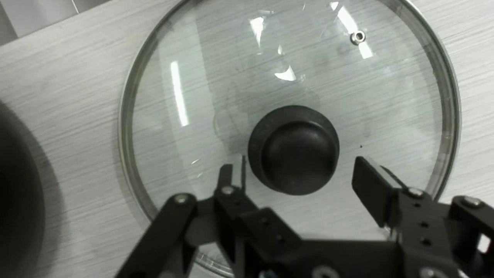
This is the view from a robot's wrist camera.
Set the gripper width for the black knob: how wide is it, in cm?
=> From the image, the width of the black knob is estimated at 5.8 cm.
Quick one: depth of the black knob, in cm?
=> From the lens, the black knob is about 17.2 cm away.
